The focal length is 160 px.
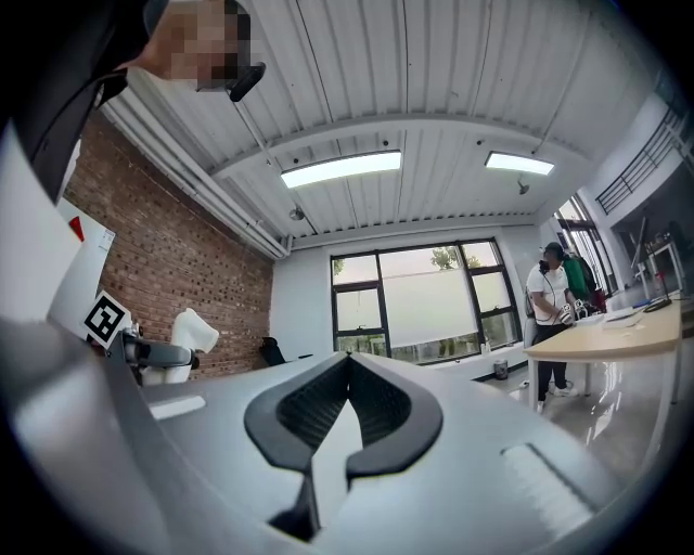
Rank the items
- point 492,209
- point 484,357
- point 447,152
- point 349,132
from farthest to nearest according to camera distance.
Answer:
point 492,209 → point 484,357 → point 447,152 → point 349,132

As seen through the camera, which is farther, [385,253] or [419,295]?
[385,253]

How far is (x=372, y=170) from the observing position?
139.5cm

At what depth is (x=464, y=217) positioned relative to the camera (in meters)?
2.570

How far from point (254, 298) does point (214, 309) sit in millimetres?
770

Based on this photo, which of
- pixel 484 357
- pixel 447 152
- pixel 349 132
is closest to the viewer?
pixel 349 132

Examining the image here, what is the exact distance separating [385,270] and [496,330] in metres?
2.321

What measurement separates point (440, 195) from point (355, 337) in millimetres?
2655

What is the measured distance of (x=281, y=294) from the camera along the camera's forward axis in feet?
9.221

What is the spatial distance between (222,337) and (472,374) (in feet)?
11.378

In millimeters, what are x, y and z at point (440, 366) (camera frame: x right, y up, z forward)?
(1343, -1390, 2037)

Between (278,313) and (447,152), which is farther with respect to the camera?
(278,313)

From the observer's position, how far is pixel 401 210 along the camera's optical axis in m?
2.480

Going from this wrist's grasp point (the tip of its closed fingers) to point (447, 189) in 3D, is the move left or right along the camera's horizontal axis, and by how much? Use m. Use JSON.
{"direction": "right", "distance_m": 1.413}

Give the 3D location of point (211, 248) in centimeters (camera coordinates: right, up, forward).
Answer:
(-171.8, 30.5, 166.3)

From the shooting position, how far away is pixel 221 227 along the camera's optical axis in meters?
1.829

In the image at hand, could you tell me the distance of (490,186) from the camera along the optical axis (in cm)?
186.2

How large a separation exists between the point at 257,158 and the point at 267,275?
199.9 centimetres

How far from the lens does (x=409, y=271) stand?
2840 mm

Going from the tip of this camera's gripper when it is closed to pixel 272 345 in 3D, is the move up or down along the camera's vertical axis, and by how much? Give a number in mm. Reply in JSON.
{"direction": "down", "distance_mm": 1053}

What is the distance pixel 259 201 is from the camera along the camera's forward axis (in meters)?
2.041

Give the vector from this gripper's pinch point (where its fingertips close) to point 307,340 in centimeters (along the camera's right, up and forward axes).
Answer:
(-68.5, -104.8, 238.2)

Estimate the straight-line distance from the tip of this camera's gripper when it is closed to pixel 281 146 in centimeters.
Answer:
175.4

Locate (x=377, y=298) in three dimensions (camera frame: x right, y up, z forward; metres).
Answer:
(0.483, -0.441, 2.777)

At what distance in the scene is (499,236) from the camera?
2546mm

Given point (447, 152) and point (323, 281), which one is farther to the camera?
point (323, 281)

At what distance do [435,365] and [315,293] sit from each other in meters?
2.284
